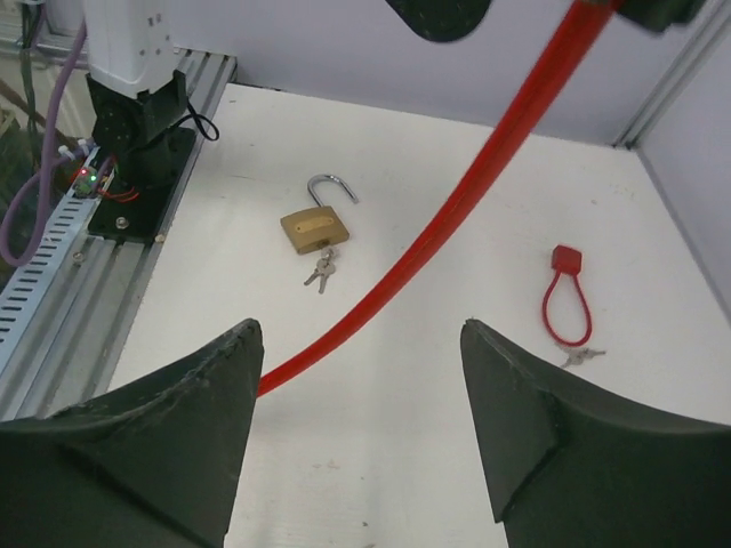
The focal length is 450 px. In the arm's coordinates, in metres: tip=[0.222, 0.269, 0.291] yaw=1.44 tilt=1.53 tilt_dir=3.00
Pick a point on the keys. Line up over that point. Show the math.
Keys: pixel (321, 271)
Going straight down, the gripper lands at: (308, 496)
Error right in the picture ≈ -0.004 m
Error up in the picture ≈ 0.232 m
Picture right, in the arm's axes = (cos(yaw), sin(yaw)) = (cos(1.44), sin(1.44)) = (0.130, 0.991)
Picture up, in the arm's axes = (-sin(yaw), cos(yaw)) = (-0.991, 0.130)
Move = error right × picture right + error up × picture up = -0.004 × (0.130, 0.991) + 0.232 × (-0.991, 0.130) = (-0.230, 0.026) m
Goal = tip + move = (0.222, 0.269) + (-0.230, 0.026) = (-0.008, 0.295) m
Distance to move = √((-0.230)² + 0.026²) = 0.231 m
Lined up before the move (within 0.02 m)? 0.231 ≥ 0.02, so no
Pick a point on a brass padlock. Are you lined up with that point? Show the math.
Brass padlock: pixel (314, 226)
Going straight down, the gripper lands at: (308, 496)
Error right in the picture ≈ -0.017 m
Error up in the picture ≈ 0.284 m
Picture right, in the arm's axes = (cos(yaw), sin(yaw)) = (cos(1.44), sin(1.44)) = (0.130, 0.991)
Picture up, in the arm's axes = (-sin(yaw), cos(yaw)) = (-0.991, 0.130)
Move = error right × picture right + error up × picture up = -0.017 × (0.130, 0.991) + 0.284 × (-0.991, 0.130) = (-0.284, 0.020) m
Goal = tip + move = (0.222, 0.269) + (-0.284, 0.020) = (-0.062, 0.289) m
Distance to move = √((-0.284)² + 0.020²) = 0.285 m
Lined up (within 0.02 m)? 0.285 ≥ 0.02, so no
